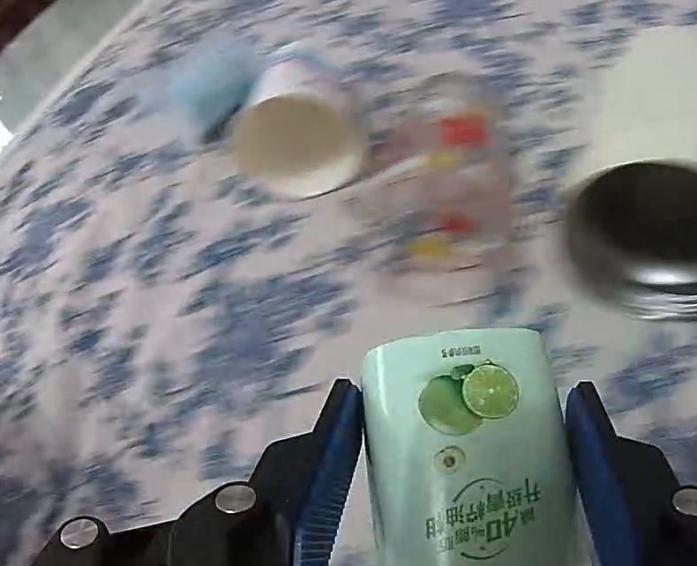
Give me the depth of the lime label. A rough figure will do.
It's about 4 inches away.

Using depth, how far is the spot at pixel (x=643, y=259) from the spot at pixel (x=393, y=532)? A rough figure will do.
My estimate is 7 inches.

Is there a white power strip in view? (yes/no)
no

